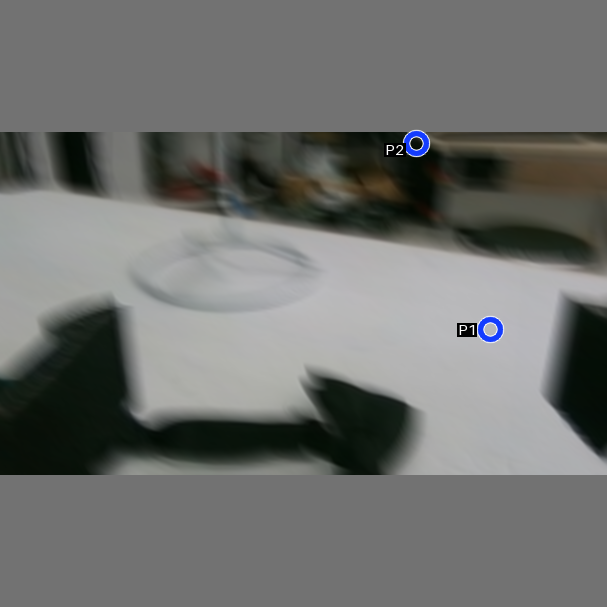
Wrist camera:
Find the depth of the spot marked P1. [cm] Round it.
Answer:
Its depth is about 29 cm.
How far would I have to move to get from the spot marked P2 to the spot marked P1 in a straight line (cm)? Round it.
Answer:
Close to 259 cm.
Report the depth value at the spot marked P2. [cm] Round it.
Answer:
It's about 265 cm away.
